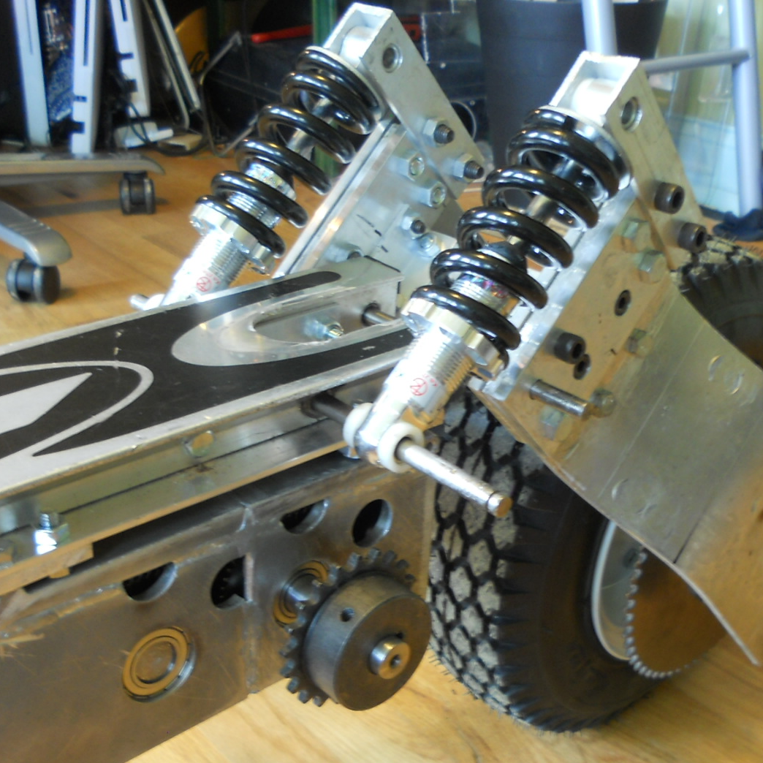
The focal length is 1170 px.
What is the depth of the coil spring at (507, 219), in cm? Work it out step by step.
Endpoints: (577, 120), (452, 312)
Real size ≈ 9.1 cm
Apparent size = sqrt((577 - 452)^2 + (312 - 120)^2) = 229 px
Depth = focal length * real size / apparent size = 1170 * 9.1 / 229 = 46.5 cm
